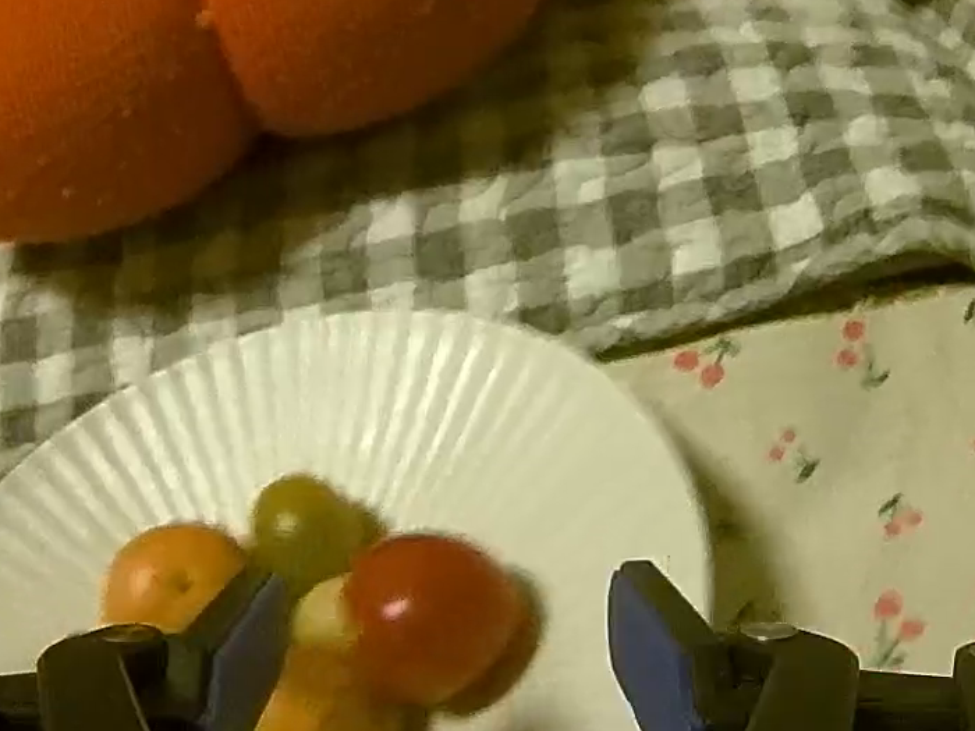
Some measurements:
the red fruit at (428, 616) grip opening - 3.7 cm
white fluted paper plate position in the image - (449, 393)
